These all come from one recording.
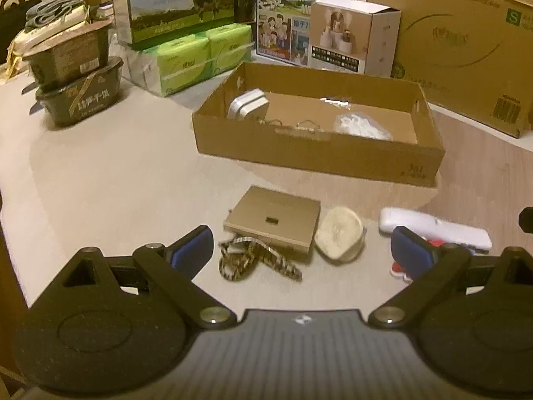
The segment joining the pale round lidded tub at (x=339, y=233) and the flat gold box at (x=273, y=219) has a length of 2.7 inches.
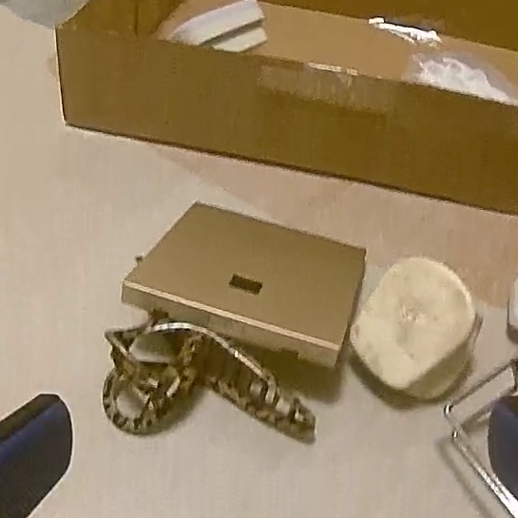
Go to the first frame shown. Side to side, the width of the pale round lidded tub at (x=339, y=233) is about 2.1 inches.
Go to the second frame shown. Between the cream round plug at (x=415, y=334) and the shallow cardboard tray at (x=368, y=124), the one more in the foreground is the cream round plug.
